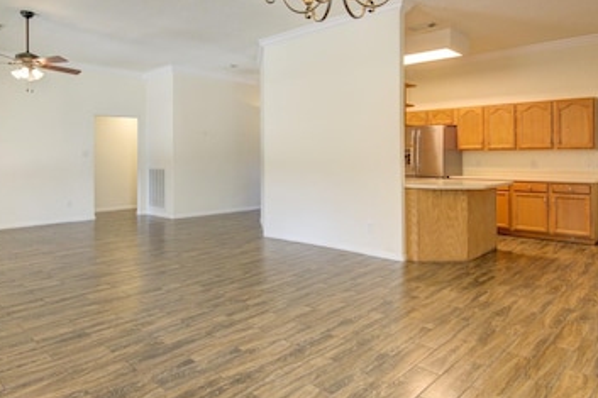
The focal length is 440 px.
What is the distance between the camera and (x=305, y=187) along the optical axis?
20.3ft

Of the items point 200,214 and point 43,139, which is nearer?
point 43,139

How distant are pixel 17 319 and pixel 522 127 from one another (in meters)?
7.03

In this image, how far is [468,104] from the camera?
7.79m

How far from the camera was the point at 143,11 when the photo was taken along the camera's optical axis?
16.0 ft

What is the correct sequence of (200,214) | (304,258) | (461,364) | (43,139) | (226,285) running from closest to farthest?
(461,364)
(226,285)
(304,258)
(43,139)
(200,214)

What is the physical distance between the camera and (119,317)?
3389mm

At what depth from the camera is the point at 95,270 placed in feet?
15.4

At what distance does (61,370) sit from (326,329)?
1.75 m

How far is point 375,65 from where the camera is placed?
5.27 metres

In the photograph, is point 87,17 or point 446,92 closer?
point 87,17

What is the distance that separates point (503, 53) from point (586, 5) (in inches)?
83.9

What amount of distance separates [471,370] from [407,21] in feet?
14.1

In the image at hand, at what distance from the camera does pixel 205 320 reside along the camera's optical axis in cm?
340

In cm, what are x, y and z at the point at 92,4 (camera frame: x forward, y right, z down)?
(456, -234, -220)

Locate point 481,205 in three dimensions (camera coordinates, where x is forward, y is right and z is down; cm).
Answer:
(581, 219, 4)

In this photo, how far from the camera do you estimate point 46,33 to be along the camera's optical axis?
18.4ft

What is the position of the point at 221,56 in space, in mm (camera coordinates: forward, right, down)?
(7465, -1393, -2522)

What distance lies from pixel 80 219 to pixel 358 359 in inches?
268

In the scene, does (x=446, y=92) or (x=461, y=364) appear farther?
(x=446, y=92)

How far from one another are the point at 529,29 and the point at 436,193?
279cm

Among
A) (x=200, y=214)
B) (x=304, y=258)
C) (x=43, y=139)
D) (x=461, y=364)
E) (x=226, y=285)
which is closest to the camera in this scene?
(x=461, y=364)

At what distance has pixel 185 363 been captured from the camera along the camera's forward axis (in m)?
2.74
